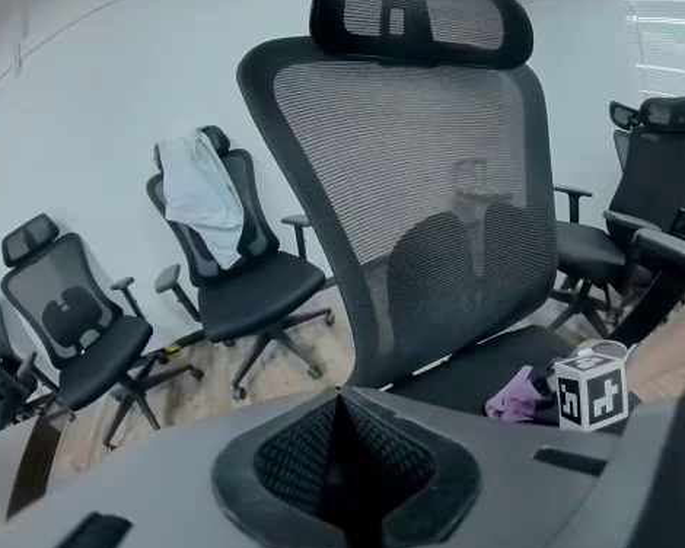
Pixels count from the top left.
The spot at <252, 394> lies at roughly 89.3 centimeters from the camera.
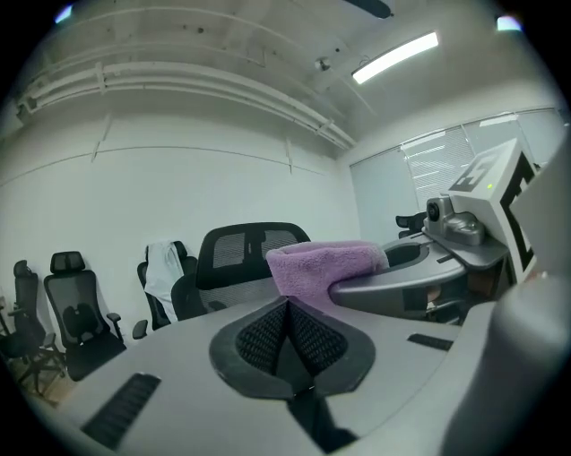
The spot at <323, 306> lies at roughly 8.5 centimeters from the camera.
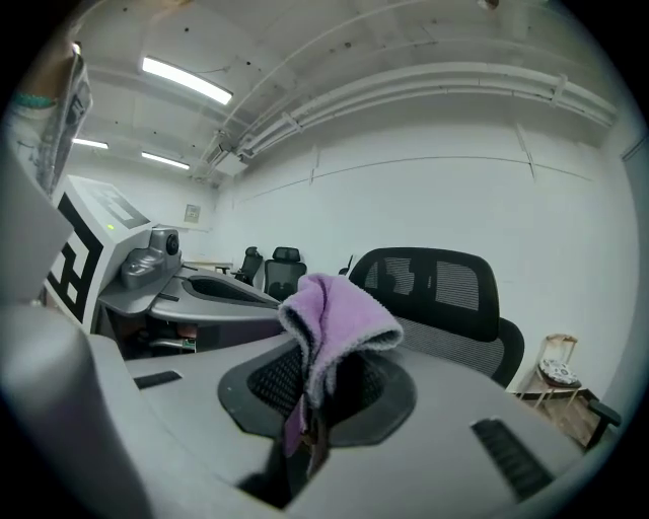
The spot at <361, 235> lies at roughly 148.1 centimeters from the camera.
